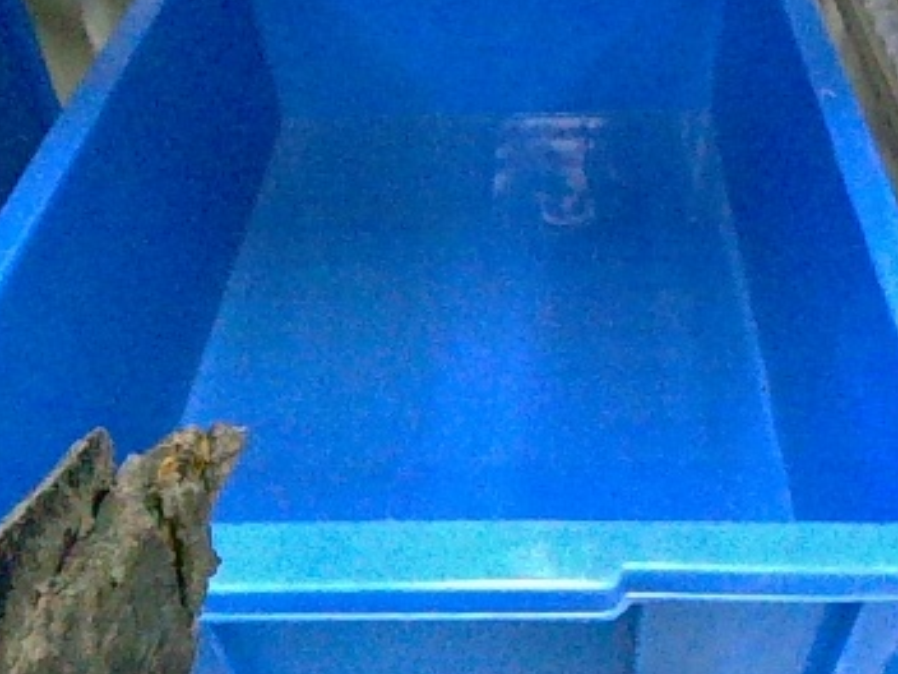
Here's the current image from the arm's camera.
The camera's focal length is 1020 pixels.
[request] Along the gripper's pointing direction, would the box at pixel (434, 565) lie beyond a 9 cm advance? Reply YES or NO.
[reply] YES
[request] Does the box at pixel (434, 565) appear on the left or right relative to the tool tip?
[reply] From what I can see, left.
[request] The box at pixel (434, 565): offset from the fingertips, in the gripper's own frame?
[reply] Go 4.3 cm left, 14.7 cm down and 12.2 cm forward.
